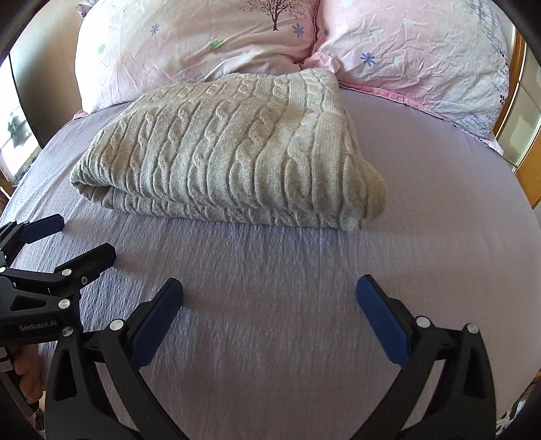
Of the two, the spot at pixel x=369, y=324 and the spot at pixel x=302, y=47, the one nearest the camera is the spot at pixel x=369, y=324.
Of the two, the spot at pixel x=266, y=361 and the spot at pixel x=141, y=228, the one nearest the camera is the spot at pixel x=266, y=361.
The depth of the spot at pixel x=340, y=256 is 12.4 cm.
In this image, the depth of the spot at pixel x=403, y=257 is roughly 12.0 cm.
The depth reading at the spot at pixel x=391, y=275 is 11.4 cm.
